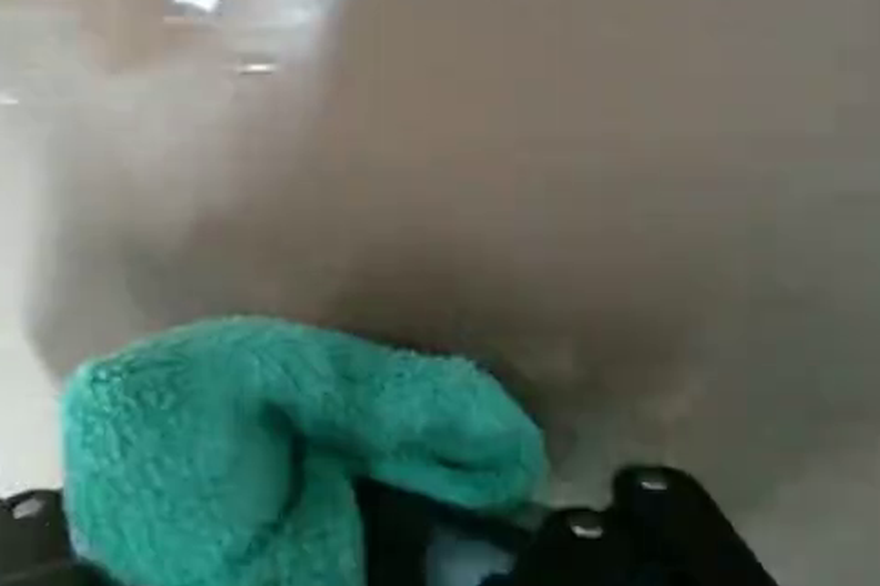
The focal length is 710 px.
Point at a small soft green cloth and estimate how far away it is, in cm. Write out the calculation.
Location: (219, 437)
Opposite edges: (66, 472), (542, 472)
Size in pixels = 542 - 66 = 476 px
Actual size ≈ 7.4 cm
Distance = focal length · actual size / size in pixels = 710 · 7.4 / 476 = 11.0 cm
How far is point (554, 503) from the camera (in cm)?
14.8
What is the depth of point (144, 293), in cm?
13.7
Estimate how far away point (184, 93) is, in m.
0.111
